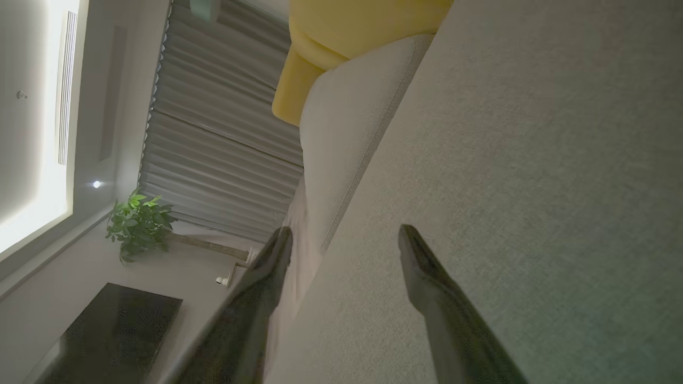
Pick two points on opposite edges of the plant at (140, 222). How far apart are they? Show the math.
Physical size ~ 76.9 cm
Endpoints: (131, 262), (147, 198)
Size in the image = sqrt((147 - 131)**2 + (262 - 198)**2) = 66 px
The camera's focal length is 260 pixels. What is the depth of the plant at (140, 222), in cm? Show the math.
Distance = focal length * physical size / size in the image = 260 * 76.9 / 66 = 302.9 cm
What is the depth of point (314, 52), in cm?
159.5
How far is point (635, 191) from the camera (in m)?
0.101
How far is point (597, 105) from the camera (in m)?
0.123
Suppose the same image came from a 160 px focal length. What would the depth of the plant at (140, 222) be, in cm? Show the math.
Distance = focal length * physical size / size in the image = 160 * 76.9 / 66 = 186.4 cm
